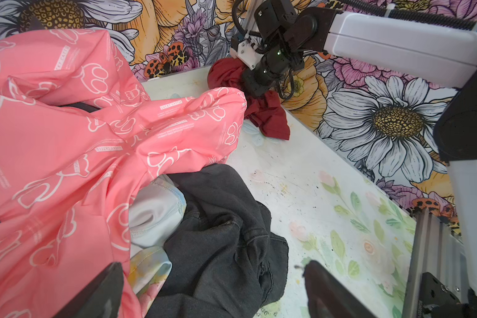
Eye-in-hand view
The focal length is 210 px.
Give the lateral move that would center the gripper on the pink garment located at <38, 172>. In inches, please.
Maybe 6.7 in to the left.

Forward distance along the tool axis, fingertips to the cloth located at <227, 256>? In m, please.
0.128 m from the fingertips.

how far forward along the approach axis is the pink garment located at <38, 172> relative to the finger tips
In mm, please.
114 mm forward.

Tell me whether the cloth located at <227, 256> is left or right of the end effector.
It's right for the cloth located at <227, 256>.

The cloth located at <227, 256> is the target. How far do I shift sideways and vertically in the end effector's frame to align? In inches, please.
It's 0.7 in to the right and 5.7 in down.

